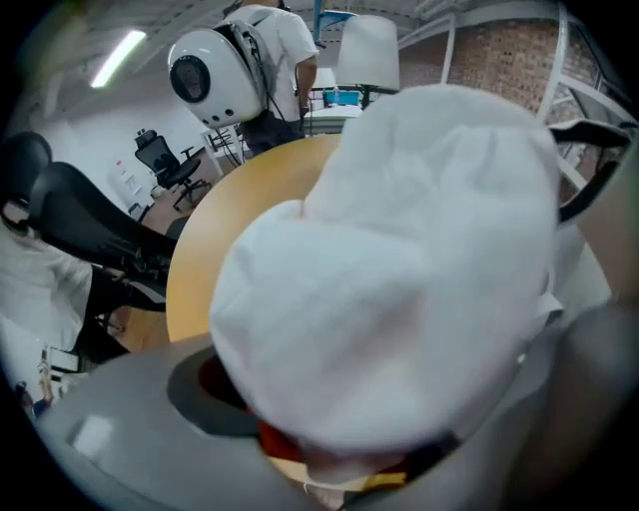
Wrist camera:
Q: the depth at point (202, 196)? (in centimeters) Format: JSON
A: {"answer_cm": 167.7}
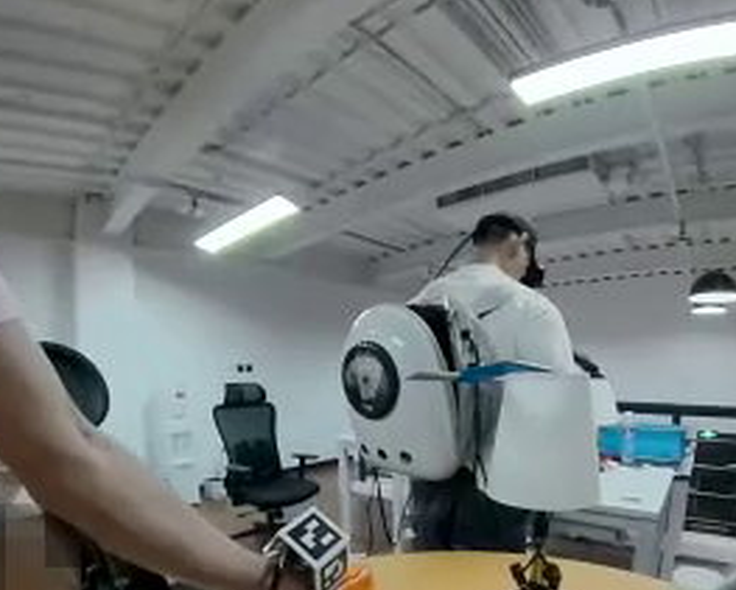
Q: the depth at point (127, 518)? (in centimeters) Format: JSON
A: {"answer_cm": 31.1}
